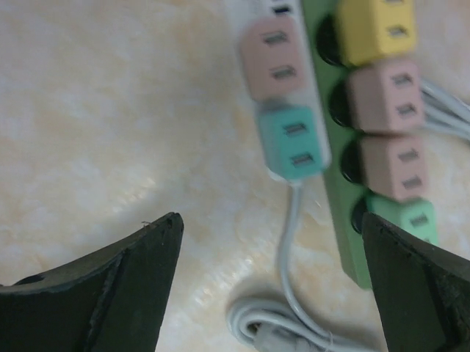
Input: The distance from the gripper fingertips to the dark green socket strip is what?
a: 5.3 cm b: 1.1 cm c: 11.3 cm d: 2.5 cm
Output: c
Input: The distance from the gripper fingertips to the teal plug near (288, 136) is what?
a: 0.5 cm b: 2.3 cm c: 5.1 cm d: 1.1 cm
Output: c
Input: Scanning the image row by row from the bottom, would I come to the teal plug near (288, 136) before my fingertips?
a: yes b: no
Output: b
